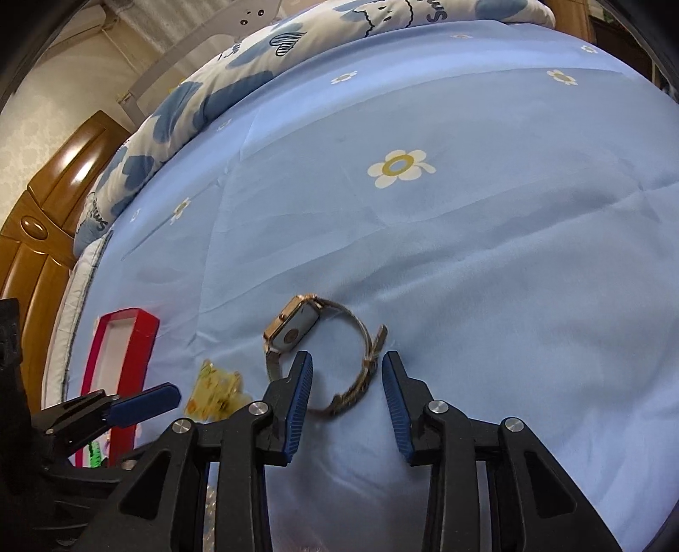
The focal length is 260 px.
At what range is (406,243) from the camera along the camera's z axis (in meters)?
0.143

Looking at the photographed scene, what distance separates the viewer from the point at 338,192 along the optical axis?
0.188 m

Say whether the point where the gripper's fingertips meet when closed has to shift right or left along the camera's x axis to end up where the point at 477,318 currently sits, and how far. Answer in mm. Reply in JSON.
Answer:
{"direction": "right", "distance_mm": 60}

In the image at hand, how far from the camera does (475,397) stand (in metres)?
0.094

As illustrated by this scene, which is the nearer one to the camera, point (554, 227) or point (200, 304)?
point (554, 227)

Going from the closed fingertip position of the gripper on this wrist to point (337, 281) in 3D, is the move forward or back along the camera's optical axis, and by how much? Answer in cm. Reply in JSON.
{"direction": "forward", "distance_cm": 2.1}

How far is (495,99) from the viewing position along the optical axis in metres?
0.174

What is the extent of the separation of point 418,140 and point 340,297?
0.145 meters

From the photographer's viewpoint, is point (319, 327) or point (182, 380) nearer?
point (319, 327)

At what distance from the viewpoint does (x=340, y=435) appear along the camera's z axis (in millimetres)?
110

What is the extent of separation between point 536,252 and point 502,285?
2.9cm

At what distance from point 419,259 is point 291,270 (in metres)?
0.083

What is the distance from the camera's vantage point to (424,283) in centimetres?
12.9

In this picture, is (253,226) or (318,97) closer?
(253,226)

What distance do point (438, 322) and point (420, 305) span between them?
1.3 cm

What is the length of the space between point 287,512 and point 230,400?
72 millimetres

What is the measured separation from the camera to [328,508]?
0.305 feet

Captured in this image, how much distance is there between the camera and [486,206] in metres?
0.132

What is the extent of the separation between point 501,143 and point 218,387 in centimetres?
25.5

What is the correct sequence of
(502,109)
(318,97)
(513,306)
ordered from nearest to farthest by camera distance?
(513,306) → (502,109) → (318,97)

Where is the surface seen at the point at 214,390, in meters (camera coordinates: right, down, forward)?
(-0.075, 0.056, 0.129)

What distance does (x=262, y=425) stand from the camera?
0.235ft

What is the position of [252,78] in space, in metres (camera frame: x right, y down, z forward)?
(-0.236, -0.542, 0.469)

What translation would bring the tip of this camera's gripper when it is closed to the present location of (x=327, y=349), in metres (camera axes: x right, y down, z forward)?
(-0.010, -0.006, 0.006)

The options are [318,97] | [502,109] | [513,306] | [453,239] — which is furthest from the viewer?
[318,97]

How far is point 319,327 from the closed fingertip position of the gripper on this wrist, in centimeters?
2.7

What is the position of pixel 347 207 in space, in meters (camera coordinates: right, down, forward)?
(0.002, -0.059, 0.176)
